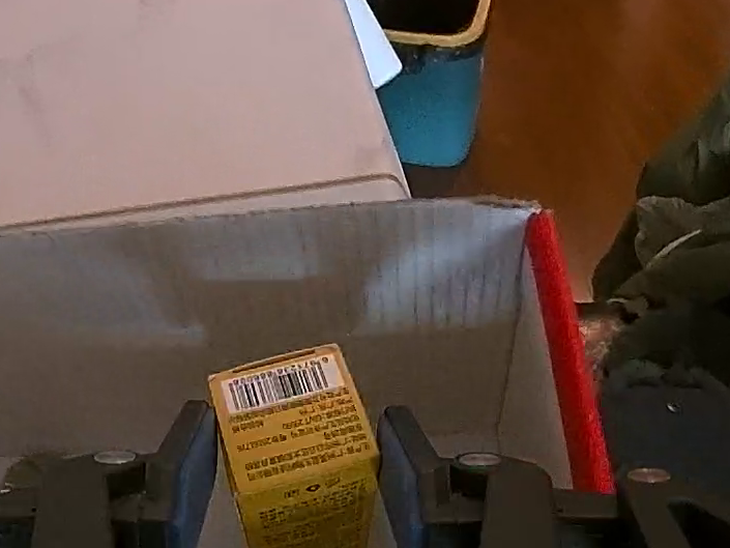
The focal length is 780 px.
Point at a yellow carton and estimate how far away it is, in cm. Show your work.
Position in the image: (300, 450)
Endpoints: (231, 487), (376, 447)
Apparent size = sqrt((376 - 231)^2 + (487 - 447)^2) = 150 px
Real size: about 2.6 cm
Distance = focal length * real size / apparent size = 780 * 2.6 / 150 = 13.5 cm
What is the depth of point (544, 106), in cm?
148.4
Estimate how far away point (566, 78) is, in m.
1.53
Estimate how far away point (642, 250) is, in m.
0.67
